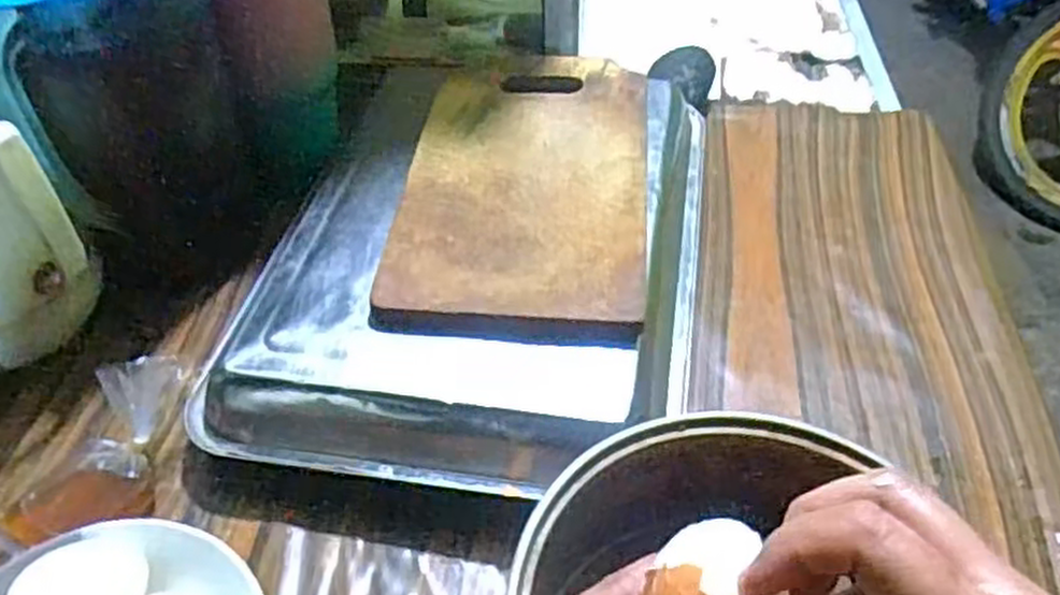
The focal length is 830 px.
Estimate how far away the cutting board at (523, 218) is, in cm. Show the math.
Endpoints: (522, 58), (522, 340)
Actual span ≈ 18.2 cm
Apparent span = 340 − 58 = 282 px
Depth = focal length × actual span / apparent span = 830 × 18.2 / 282 = 53.6 cm
